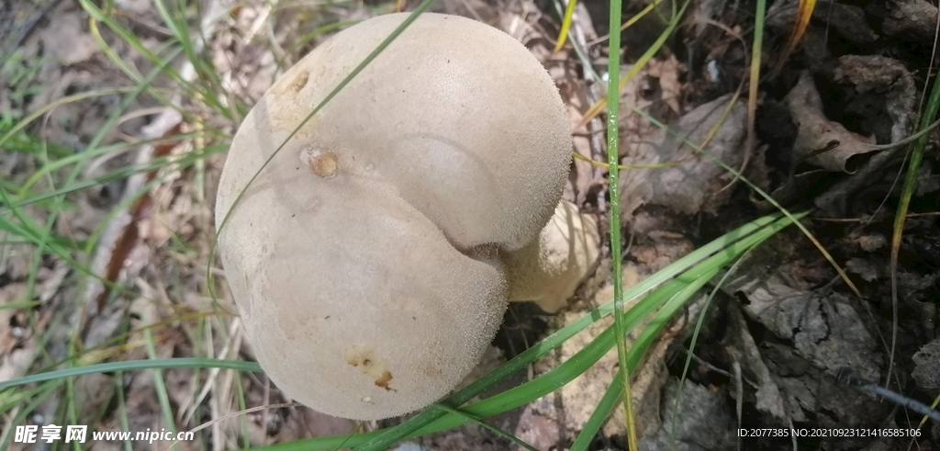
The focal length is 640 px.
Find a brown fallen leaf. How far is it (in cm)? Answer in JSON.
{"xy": [691, 164], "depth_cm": 18.8}
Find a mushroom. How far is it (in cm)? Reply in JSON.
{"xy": [387, 211], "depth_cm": 13.2}
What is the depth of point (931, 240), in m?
0.148
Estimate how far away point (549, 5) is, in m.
0.226
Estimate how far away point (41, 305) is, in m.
0.241
